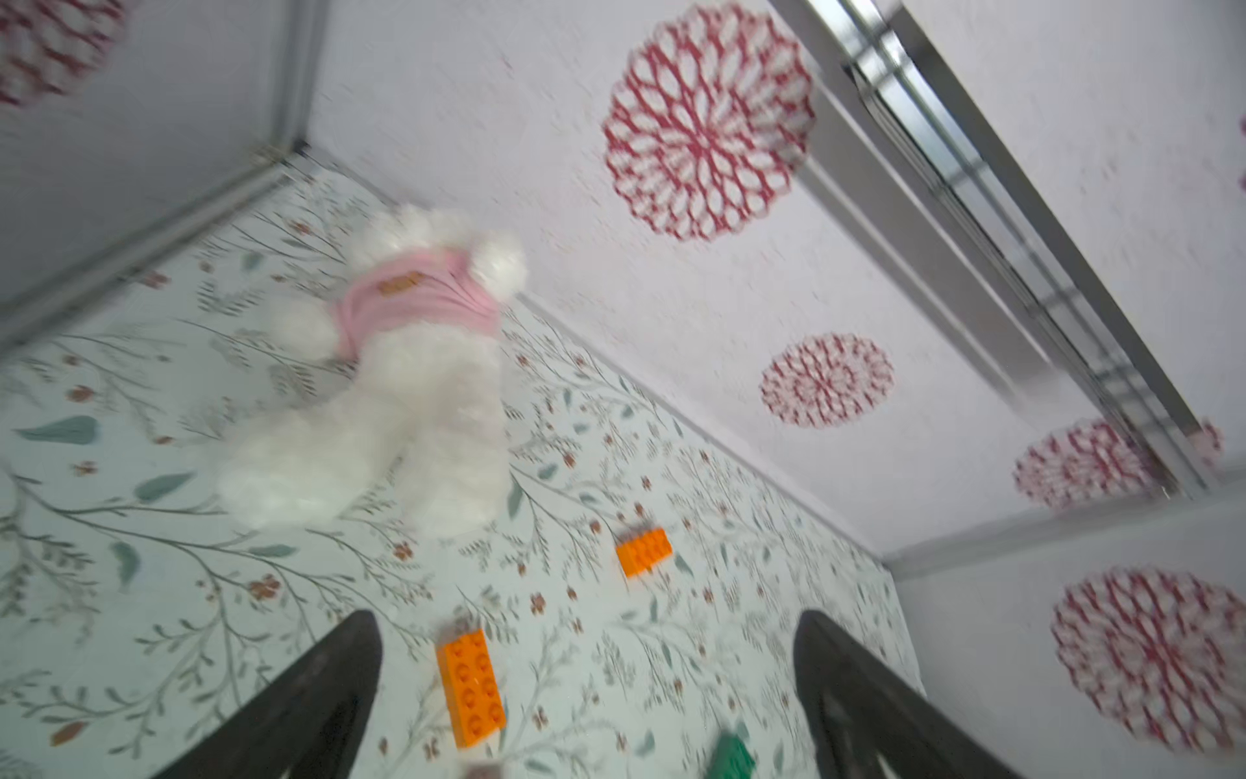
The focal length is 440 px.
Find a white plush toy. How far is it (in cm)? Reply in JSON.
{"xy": [413, 320], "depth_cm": 35.1}
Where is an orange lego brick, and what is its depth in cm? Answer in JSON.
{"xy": [477, 715], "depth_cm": 31.1}
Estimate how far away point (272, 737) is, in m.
0.064
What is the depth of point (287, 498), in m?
0.252
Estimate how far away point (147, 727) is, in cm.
23.6
